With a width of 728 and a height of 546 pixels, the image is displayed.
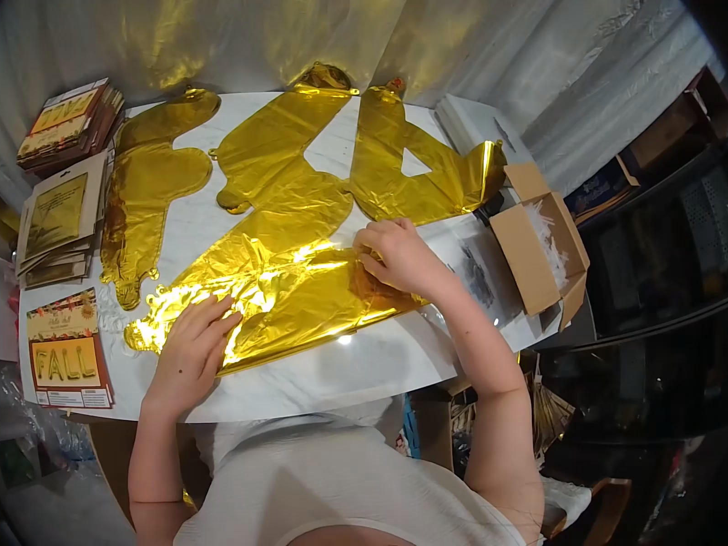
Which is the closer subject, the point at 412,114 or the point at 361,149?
the point at 361,149

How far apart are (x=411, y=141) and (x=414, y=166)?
8.0 centimetres

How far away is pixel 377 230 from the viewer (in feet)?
1.247

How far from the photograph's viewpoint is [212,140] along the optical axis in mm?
400

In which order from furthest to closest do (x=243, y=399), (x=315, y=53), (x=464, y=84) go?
(x=464, y=84), (x=315, y=53), (x=243, y=399)

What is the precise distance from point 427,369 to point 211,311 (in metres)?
0.327

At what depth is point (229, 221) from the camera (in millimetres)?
378

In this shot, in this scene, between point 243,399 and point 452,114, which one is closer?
point 243,399

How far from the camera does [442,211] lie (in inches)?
20.09

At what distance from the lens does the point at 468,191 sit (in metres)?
0.532

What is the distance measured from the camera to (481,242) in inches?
20.42

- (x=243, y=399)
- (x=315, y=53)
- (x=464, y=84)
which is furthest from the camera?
(x=464, y=84)

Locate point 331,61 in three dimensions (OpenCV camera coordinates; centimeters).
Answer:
(-5.9, -45.4, 47.3)

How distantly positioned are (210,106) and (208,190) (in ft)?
0.703

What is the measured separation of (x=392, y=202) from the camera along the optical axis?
0.481 m

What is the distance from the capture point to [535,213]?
1.740 feet

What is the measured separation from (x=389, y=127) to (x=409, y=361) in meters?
0.470

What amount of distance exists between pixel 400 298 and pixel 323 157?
27.9cm

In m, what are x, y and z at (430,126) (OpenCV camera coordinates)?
(0.165, -0.347, 0.589)

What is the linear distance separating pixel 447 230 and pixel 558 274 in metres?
0.303

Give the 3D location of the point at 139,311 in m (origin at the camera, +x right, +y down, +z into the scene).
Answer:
(-0.308, 0.058, 0.293)

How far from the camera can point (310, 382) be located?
35.4cm
